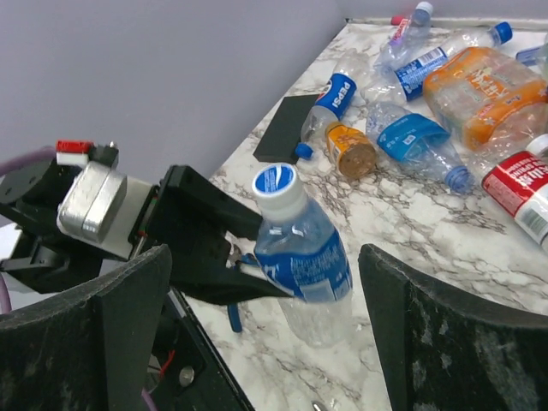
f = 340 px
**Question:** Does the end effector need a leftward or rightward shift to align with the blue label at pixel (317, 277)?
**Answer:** right

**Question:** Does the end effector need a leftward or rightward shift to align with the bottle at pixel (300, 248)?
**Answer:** right

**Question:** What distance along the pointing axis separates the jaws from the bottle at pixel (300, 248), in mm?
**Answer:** about 39 millimeters

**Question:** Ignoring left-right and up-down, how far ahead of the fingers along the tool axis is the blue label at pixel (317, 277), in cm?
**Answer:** about 3.1 centimeters

